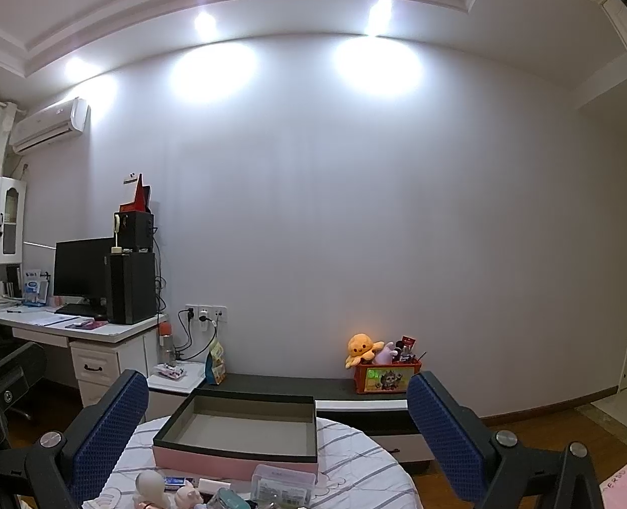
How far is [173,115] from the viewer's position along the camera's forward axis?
64.57 inches

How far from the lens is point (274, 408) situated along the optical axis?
0.598m

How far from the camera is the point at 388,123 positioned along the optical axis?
5.367 ft

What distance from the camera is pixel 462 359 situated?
1583 millimetres

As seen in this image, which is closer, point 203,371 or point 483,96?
point 203,371

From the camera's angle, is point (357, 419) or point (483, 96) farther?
point (483, 96)

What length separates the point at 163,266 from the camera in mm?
1598

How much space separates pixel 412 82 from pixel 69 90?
2.564 metres

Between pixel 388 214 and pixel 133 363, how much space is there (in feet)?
4.837

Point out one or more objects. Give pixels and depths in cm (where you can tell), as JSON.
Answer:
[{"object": "clear card box", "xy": [284, 485]}, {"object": "pink box", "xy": [232, 462], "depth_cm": 38.0}, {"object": "white figurine", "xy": [151, 487], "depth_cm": 27.5}]

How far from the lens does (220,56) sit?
1.660 meters

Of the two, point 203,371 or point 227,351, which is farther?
point 227,351

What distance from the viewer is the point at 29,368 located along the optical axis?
84 mm

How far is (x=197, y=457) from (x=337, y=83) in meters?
1.874

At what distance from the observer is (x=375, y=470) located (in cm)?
41.6

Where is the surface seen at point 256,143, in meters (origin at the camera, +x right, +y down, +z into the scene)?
(-0.303, -0.619, 1.627)

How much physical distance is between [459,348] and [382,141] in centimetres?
123.7

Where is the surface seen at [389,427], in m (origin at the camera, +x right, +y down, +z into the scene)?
(0.364, 0.763, 1.209)
